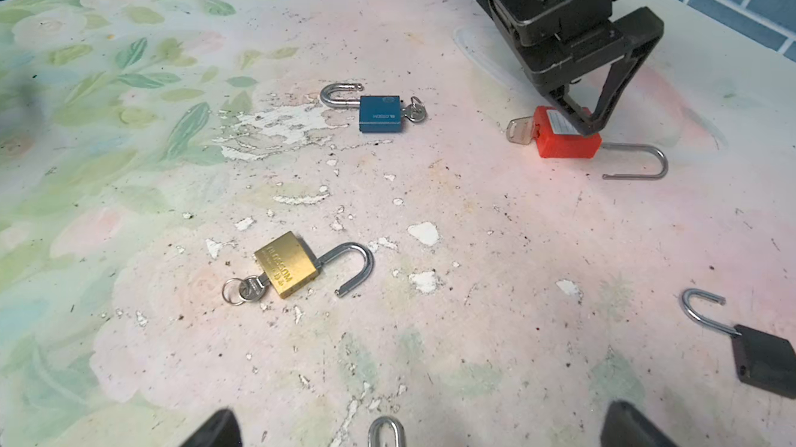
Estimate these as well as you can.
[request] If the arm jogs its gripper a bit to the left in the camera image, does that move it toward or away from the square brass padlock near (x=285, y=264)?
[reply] toward
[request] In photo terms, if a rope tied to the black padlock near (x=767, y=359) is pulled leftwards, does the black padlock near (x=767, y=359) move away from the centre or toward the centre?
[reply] toward the centre
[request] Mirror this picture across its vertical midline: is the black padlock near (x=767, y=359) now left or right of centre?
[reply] left
